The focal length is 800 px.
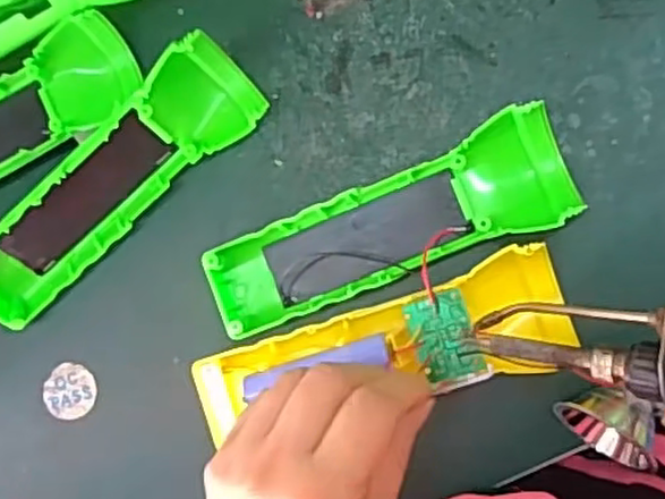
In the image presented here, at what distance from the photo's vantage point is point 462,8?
1.178ft

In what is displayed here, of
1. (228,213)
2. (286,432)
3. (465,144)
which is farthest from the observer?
(228,213)

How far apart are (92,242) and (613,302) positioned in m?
0.239

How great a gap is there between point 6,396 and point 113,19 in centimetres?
18.9

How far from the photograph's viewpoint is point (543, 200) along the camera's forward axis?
343 mm

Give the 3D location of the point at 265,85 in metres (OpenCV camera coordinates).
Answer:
(-0.031, -0.077, 0.372)

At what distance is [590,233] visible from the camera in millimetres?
348

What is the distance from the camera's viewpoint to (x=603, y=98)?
1.142 ft

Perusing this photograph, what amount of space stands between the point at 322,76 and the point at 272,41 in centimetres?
3.0

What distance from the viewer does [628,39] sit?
0.349 meters

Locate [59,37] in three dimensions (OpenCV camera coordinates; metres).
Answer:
(-0.126, -0.098, 0.369)

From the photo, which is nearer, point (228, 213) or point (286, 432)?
point (286, 432)

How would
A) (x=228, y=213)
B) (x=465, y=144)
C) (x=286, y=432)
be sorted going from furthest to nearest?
(x=228, y=213) → (x=465, y=144) → (x=286, y=432)

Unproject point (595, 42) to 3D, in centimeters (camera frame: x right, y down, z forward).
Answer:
(11.6, -9.1, 35.1)

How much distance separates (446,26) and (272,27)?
8.1 centimetres

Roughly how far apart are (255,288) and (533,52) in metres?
0.164

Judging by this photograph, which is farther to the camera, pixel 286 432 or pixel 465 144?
pixel 465 144

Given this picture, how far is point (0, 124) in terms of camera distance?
1.280ft

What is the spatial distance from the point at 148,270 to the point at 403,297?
0.124 meters

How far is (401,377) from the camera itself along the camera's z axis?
290 millimetres

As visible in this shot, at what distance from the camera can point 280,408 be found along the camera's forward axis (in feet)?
0.916

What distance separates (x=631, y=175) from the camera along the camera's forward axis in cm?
34.6

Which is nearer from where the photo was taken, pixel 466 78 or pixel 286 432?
pixel 286 432
